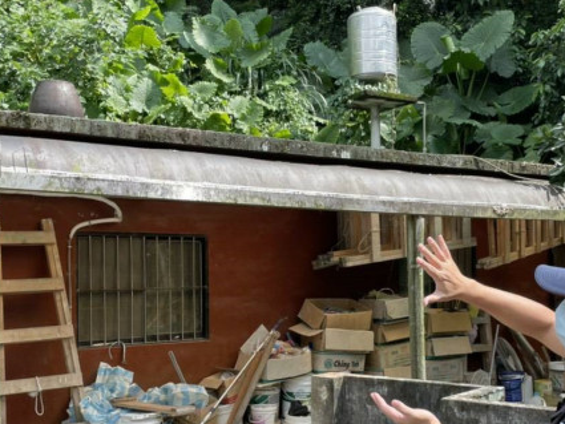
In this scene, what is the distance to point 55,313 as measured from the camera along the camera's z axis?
7732mm

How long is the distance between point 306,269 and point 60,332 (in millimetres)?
3279

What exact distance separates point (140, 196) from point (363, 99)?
407 cm

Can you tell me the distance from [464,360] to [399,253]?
71.1 inches

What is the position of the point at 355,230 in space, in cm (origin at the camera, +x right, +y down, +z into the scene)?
(84, 22, 938)

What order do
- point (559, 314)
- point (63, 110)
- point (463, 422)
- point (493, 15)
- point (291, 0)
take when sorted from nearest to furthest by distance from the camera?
point (559, 314) → point (463, 422) → point (63, 110) → point (493, 15) → point (291, 0)

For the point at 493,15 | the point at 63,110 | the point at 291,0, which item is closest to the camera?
the point at 63,110

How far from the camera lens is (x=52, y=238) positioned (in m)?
7.59

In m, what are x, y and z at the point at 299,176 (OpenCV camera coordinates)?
(0.14, -0.28, 6.49)

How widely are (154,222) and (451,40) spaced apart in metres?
7.92

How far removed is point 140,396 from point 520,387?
15.6ft

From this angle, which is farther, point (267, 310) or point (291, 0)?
point (291, 0)

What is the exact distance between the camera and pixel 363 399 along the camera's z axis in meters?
6.85

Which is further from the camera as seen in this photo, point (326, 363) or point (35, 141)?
point (326, 363)

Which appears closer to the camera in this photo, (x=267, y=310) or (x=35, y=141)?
(x=35, y=141)

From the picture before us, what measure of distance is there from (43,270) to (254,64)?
8.13 meters

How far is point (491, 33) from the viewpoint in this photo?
561 inches

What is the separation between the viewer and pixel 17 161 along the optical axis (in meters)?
5.32

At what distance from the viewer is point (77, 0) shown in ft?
53.7

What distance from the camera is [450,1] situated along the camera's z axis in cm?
1633

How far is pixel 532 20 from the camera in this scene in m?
15.8

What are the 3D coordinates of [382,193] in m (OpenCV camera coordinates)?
(0.83, -0.15, 6.82)

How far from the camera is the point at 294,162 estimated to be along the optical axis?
7190 millimetres
